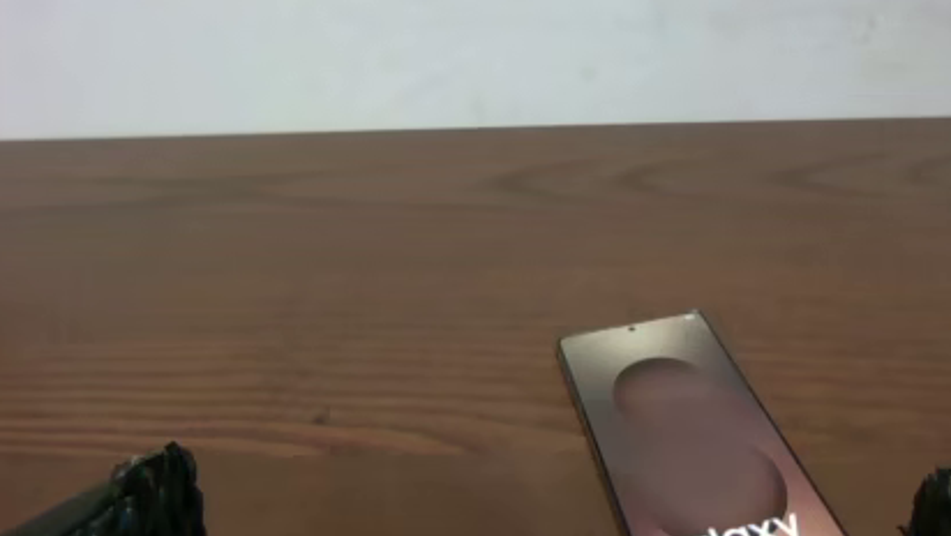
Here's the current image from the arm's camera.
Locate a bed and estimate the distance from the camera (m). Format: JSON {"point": null, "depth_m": null}
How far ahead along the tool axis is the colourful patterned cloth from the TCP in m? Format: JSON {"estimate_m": null}
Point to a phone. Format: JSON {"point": [721, 507]}
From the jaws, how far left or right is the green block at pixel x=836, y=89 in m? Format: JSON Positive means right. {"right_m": null}
